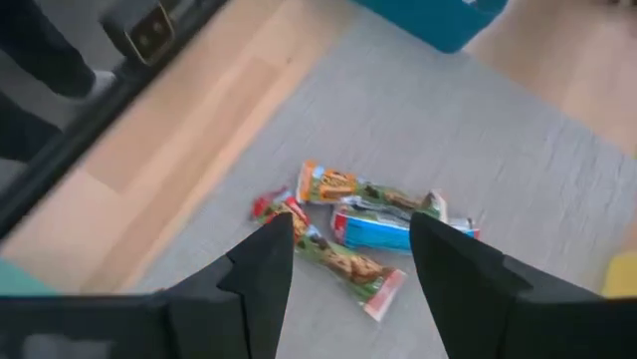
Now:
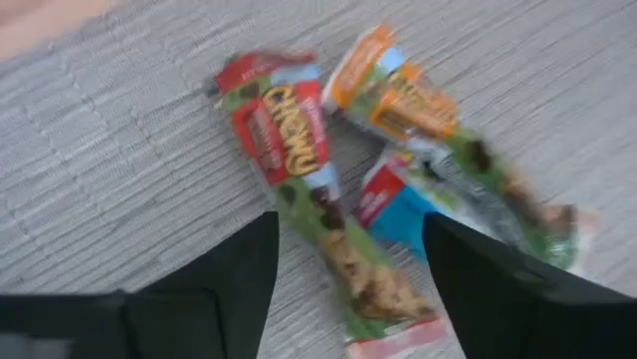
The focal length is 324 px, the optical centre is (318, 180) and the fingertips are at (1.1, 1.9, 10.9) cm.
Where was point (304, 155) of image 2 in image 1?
[300, 225]
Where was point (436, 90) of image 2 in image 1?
[344, 174]
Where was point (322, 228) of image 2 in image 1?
[321, 251]
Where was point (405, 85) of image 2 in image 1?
[329, 178]
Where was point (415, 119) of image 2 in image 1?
[338, 190]
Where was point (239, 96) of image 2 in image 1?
[264, 215]
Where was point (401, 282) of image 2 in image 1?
[365, 259]
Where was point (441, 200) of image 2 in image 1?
[369, 218]
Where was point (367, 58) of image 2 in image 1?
[308, 175]
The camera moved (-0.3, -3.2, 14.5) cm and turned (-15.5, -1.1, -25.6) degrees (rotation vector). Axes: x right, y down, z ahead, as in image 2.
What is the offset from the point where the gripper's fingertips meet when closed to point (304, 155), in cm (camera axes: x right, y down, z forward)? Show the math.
Match in image 1: (300, 225)
Lens distortion: small
Without the rotation = (300, 225) rotated by (15.5, 1.1, 25.6) degrees = (308, 129)
Shift in y = 129 - 155 = -26 px
Pixels from centre = 129 - 180 = -51 px
Depth = (focal length × move down - pixels from centre × move ahead) / shift = (324 × (-3.2) - (-51) × 14.5) / (-26) = (-1036.8 - (-739.5)) / (-26) = -297.3 / (-26) = 11.4 cm
Right of the camera = (x - centre x) × depth / focal length = (304 - 318) × 11.4 / 324 = -0.5 cm
Down from the camera = (y - centre y) × depth / focal length = (155 - 180) × 11.4 / 324 = -0.9 cm
From the fingertips = (right, down, depth) - fingertips = (-0.5, -0.9, 11.4) - (1.1, 1.9, 10.9) = (-1.6, -2.8, 0.5) cm
Is that point where the fingertips would close? no
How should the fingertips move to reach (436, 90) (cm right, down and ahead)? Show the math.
Match in image 1: (344, 174)
Lens distortion: small
Without the rotation = (344, 174) rotated by (15.5, 1.1, 25.6) degrees = (371, 101)
Shift in x = 371 - 436 = -65 px
Pixels from centre = 371 - 318 = 53 px
Depth = (focal length × move right - pixels from centre × move ahead) / shift = (324 × (-0.3) - 53 × 14.5) / (-65) = (-97.2 - 768.5) / (-65) = -865.7 / (-65) = 13.3 cm
Right of the camera = (x - centre x) × depth / focal length = (436 - 318) × 13.3 / 324 = 4.8 cm
Down from the camera = (y - centre y) × depth / focal length = (90 - 180) × 13.3 / 324 = -3.7 cm
From the fingertips = (right, down, depth) - fingertips = (4.8, -3.7, 13.3) - (1.1, 1.9, 10.9) = (3.7, -5.6, 2.4) cm
Is that point where the fingertips would close? no
